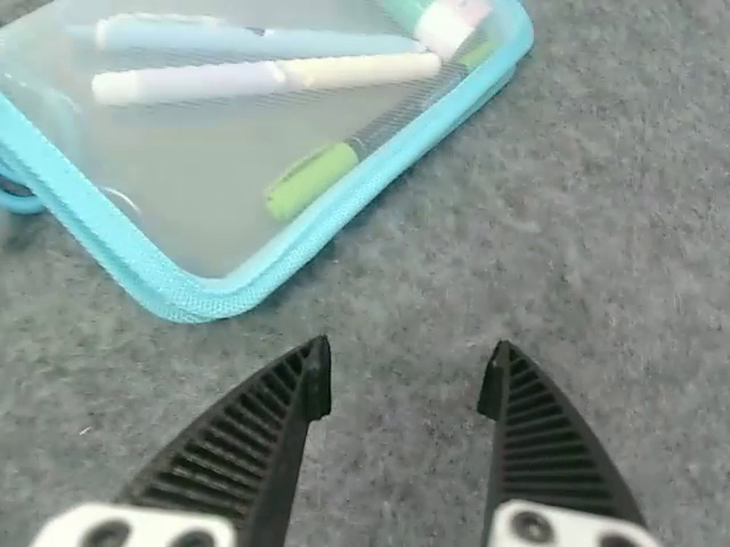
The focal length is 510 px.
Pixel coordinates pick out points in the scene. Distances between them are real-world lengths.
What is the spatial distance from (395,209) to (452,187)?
1.16 inches

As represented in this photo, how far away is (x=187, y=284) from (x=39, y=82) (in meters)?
0.110

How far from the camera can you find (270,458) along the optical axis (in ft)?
0.304

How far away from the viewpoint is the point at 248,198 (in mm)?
205

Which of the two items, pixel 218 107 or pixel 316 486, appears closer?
pixel 316 486

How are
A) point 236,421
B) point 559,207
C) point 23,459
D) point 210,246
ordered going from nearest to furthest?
point 236,421
point 23,459
point 210,246
point 559,207

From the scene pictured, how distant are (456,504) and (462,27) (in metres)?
0.215

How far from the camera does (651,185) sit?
0.829ft

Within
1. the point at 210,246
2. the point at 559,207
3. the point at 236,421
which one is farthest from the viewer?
the point at 559,207

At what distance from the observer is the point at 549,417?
10.3 centimetres

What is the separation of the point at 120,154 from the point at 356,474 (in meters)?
0.150

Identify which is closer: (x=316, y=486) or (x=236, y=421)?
(x=236, y=421)

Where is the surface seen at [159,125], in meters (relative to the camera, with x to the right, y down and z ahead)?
(-0.087, -0.059, 0.207)

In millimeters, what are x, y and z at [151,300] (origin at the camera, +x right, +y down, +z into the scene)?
(-76, 9, 176)

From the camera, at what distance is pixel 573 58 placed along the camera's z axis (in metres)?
0.271

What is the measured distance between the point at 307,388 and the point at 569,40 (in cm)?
24.7

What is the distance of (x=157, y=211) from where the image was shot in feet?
0.643

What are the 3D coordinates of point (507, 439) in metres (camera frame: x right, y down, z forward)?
(0.025, 0.031, 0.098)

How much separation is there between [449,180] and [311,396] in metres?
0.137

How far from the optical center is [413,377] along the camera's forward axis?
7.70 inches

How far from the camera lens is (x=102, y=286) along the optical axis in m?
0.182

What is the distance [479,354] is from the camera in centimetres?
20.4

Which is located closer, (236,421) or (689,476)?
(236,421)
